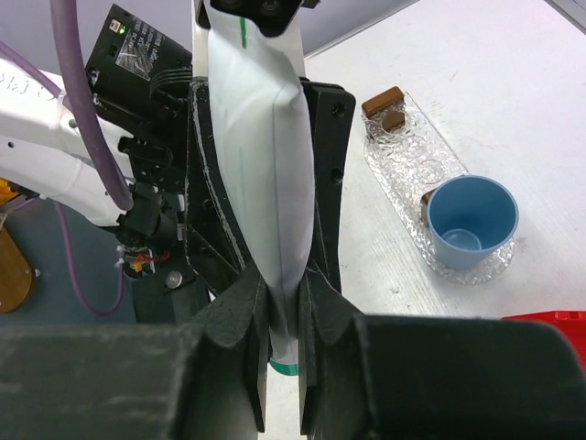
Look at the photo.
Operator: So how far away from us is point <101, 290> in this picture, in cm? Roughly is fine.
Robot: around 65 cm
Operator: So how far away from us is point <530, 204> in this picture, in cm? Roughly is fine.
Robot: around 48 cm
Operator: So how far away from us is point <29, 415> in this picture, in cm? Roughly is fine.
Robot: around 3 cm
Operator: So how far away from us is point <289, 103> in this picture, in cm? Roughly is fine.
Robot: around 8 cm
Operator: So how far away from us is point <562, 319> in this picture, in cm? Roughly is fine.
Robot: around 36 cm
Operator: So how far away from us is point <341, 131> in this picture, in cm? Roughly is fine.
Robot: around 18 cm
